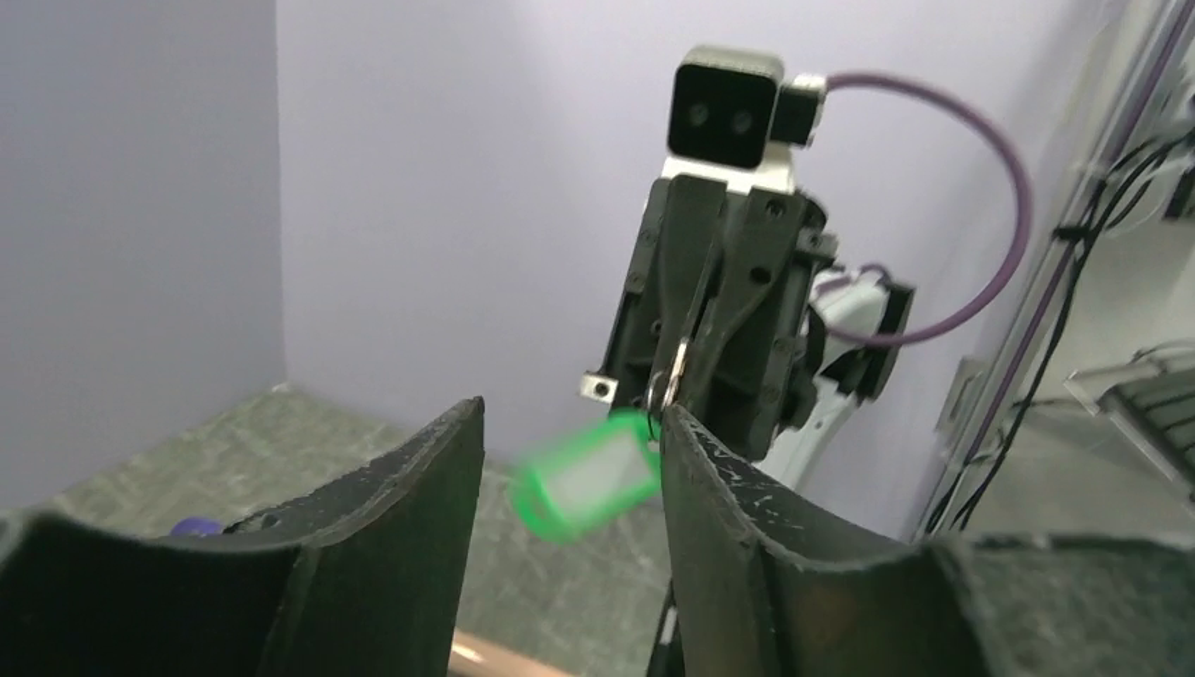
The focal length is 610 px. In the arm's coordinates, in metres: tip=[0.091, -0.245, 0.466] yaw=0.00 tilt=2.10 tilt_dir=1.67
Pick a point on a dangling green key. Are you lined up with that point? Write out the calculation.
Dangling green key: at (584, 478)
Spot straight below the gripper: (560, 479)
Gap right in the picture: about 0.006 m
Gap up in the picture: about 0.000 m
Picture right, in the arm's axes = (cos(yaw), sin(yaw)) = (cos(0.00), sin(0.00)) = (1.000, 0.000)
Picture up, in the arm's axes = (-sin(yaw), cos(yaw)) = (0.000, 1.000)
Move = gap right * picture right + gap up * picture up = 0.006 * (1.000, 0.000) + 0.000 * (0.000, 1.000) = (0.006, 0.000) m
Target = tip + move = (0.091, -0.245) + (0.006, 0.000) = (0.097, -0.245) m
Distance to move = sqrt(0.006^2 + 0.000^2) = 0.006 m
Lined up (within 0.02 m)? 0.006 < 0.02, so yes
